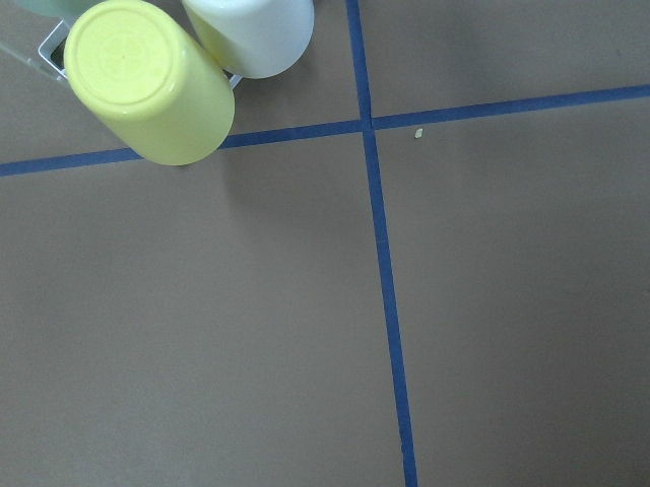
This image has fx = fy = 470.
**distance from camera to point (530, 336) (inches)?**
Roughly 14.7 in from the viewpoint.

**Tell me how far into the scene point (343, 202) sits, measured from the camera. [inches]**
Approximately 14.6 in.

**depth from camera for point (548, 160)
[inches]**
I'd say 14.6 in.

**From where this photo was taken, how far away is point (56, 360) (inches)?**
The camera is 14.7 in from point (56, 360).

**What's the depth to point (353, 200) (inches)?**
The camera is 14.6 in from point (353, 200).

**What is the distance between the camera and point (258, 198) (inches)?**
Its depth is about 14.6 in.

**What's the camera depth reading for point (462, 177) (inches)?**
Its depth is about 14.6 in.

